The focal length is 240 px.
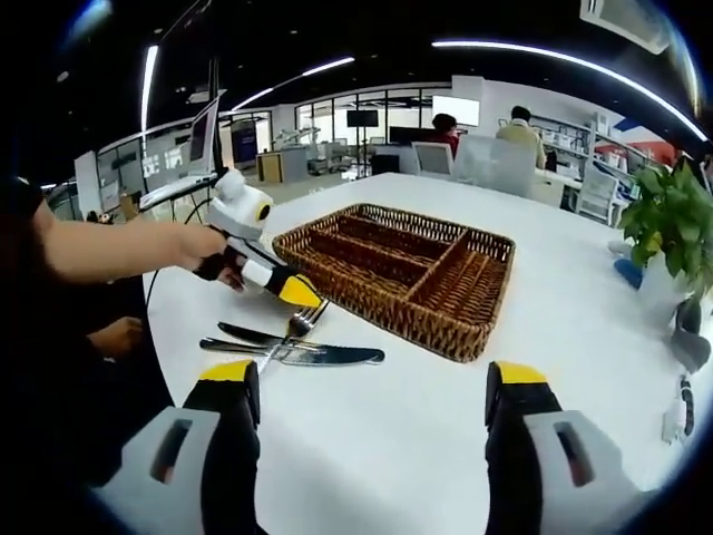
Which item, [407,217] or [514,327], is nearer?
[514,327]

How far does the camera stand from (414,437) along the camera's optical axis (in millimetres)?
150

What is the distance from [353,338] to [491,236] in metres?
0.302

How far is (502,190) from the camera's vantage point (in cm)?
99.8

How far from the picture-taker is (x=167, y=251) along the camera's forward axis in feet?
0.683

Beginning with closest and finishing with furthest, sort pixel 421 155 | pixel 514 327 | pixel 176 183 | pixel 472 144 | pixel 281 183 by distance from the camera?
1. pixel 514 327
2. pixel 176 183
3. pixel 472 144
4. pixel 421 155
5. pixel 281 183

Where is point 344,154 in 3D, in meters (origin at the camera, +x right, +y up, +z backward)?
(-0.580, 2.472, -5.149)

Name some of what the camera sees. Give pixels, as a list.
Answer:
- counter (579,300)

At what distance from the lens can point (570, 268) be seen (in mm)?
390

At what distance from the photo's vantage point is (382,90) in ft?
14.788

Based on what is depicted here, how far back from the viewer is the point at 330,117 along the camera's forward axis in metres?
5.112

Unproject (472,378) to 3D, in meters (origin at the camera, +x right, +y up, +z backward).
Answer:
(0.106, -0.122, -0.202)

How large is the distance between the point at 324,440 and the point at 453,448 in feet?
0.347

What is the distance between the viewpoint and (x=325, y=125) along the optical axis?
521.3 cm

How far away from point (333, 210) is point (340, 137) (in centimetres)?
543.8

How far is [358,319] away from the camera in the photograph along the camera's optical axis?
0.951 feet

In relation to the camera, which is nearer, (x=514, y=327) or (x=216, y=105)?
(x=514, y=327)

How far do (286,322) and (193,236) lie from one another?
6.35 inches
